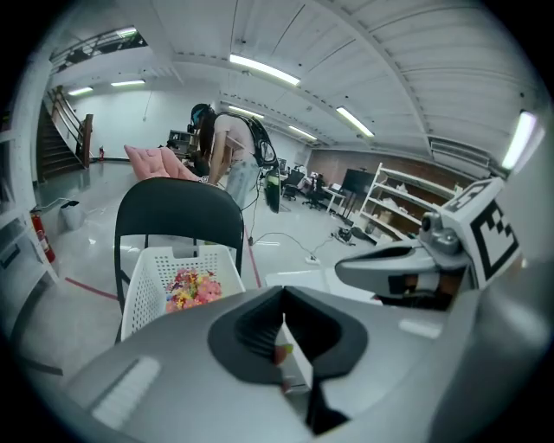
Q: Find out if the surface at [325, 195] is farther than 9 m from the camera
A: No
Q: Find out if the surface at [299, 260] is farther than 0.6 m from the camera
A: Yes
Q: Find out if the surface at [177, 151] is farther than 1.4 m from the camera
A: Yes
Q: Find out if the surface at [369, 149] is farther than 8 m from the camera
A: No
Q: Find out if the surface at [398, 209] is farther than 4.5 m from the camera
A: No
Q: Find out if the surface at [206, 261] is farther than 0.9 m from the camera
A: No
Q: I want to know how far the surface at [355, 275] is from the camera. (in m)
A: 0.12 m
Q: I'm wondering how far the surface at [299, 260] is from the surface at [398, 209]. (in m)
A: 2.63 m
